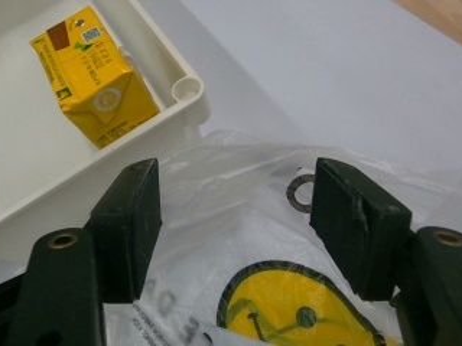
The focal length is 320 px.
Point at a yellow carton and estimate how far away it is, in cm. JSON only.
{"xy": [106, 101], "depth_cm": 15.8}
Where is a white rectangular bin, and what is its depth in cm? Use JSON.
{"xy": [26, 175], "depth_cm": 27.1}
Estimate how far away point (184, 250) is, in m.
0.217
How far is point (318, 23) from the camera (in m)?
0.280
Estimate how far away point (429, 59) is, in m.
0.244
